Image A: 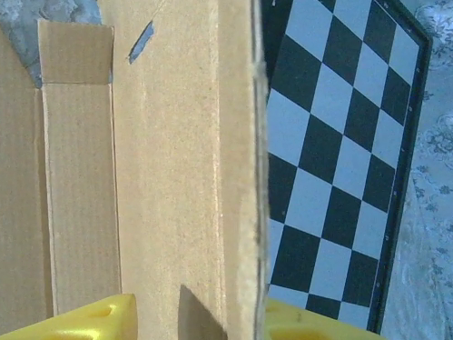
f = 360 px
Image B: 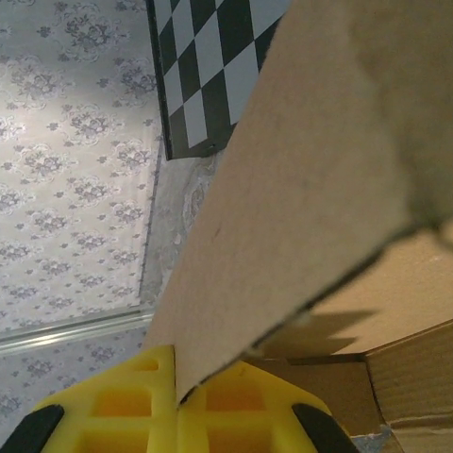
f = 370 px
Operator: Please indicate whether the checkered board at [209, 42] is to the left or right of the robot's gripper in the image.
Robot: right
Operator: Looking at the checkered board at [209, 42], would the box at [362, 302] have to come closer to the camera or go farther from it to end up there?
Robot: farther
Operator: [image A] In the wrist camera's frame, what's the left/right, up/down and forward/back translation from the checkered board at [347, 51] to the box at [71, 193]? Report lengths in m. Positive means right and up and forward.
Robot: (-0.184, -0.103, -0.083)
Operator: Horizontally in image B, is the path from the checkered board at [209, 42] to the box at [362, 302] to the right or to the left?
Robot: right
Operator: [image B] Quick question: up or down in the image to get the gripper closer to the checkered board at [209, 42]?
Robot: up
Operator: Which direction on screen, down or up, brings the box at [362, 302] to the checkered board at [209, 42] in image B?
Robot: up
